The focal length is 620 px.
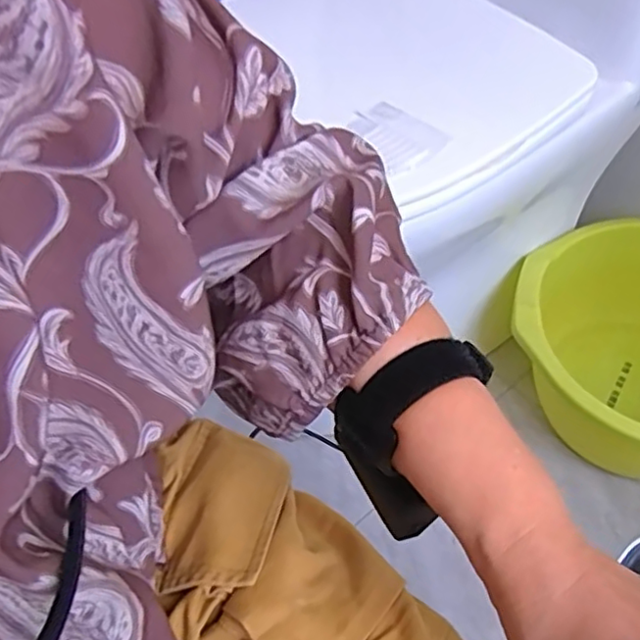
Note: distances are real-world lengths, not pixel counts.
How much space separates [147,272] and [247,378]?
0.062 meters

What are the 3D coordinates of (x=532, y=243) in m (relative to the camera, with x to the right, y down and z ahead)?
(0.291, -0.098, 0.850)

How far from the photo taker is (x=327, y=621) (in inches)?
11.27

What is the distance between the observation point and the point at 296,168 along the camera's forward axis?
0.284 meters

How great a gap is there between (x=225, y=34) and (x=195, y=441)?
21.4 cm

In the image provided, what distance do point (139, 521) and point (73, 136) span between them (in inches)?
5.96

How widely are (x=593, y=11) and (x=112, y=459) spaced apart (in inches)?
30.91

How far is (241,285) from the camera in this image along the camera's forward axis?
30.0cm

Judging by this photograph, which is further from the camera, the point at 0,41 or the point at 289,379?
the point at 289,379

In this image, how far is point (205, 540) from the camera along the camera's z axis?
31.6cm

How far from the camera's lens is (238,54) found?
27.1 cm

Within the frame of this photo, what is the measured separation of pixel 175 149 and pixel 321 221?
5.9cm

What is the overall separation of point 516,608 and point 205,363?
0.522 feet

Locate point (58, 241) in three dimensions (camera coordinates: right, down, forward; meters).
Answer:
(-0.085, -0.021, 0.248)

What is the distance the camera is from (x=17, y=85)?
0.729 feet

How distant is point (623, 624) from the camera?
0.188 meters

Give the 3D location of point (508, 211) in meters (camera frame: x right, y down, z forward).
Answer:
(0.235, -0.126, 0.784)

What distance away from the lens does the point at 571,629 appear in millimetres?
196

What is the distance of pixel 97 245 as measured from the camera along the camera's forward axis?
0.248 m
